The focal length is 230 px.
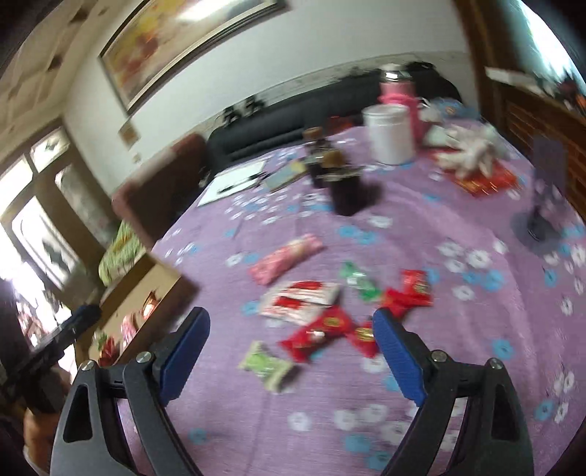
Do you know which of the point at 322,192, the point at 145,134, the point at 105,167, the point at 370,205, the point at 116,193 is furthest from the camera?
the point at 105,167

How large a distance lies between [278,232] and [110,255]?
8.145 ft

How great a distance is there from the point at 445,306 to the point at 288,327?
0.540 ft

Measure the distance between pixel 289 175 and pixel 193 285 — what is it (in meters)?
0.32

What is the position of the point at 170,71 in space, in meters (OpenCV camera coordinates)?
(-1.054, -1.531, 1.295)

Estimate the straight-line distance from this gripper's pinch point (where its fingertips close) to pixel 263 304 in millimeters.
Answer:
147

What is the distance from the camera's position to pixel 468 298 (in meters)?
0.17

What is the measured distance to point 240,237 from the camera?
395 mm

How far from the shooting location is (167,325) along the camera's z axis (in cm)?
30.2

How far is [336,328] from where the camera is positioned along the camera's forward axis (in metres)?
0.20

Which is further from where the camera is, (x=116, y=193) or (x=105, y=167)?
(x=105, y=167)

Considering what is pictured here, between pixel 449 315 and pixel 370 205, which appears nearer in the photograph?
pixel 449 315

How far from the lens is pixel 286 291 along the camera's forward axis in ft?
0.81

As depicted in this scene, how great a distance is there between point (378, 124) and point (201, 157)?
1718mm

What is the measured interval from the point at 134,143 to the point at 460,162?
2.82m

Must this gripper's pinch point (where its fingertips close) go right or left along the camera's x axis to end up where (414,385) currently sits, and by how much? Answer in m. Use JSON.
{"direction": "right", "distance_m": 0.042}

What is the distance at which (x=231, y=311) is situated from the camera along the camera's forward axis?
279mm

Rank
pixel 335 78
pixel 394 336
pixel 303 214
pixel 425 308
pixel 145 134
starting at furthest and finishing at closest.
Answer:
pixel 145 134 → pixel 335 78 → pixel 303 214 → pixel 425 308 → pixel 394 336

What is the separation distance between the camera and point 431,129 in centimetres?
36.5

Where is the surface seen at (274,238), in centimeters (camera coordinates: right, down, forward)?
(-2.8, -1.2, 35.2)

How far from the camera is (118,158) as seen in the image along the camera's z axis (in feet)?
6.79

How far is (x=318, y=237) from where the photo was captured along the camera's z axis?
0.32m

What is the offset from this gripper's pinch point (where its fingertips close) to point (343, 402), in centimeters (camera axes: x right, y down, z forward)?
(4.3, 9.5, 2.4)

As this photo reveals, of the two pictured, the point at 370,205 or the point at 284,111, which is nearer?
the point at 370,205

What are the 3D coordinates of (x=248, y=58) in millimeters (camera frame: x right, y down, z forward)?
(-324, -1402, 1211)

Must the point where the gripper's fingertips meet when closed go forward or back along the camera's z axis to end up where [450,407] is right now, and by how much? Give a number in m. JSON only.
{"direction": "back", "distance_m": 0.088}

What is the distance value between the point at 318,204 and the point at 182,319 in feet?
0.94
